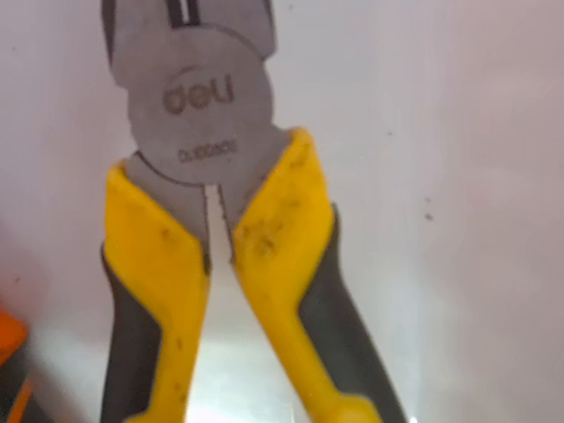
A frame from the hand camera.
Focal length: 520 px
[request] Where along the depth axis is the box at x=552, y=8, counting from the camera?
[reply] About 4.2 inches
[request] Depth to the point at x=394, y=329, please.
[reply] About 4.7 inches
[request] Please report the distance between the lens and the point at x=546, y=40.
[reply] About 4.3 inches
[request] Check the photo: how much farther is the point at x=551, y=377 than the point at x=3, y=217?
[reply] About 1.2 inches
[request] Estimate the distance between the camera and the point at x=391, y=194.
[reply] About 4.4 inches
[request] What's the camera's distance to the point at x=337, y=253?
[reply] About 3.0 inches
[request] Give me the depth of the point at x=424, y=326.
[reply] About 4.8 inches
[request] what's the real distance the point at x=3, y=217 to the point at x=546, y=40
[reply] About 4.3 inches
